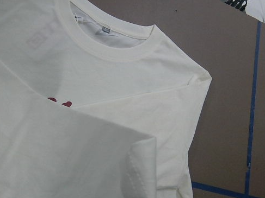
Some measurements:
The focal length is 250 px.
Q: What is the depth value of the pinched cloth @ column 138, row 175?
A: 17.4 cm
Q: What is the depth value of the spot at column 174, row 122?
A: 45.1 cm
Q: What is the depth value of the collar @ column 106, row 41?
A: 43.8 cm
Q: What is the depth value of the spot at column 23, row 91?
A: 32.9 cm
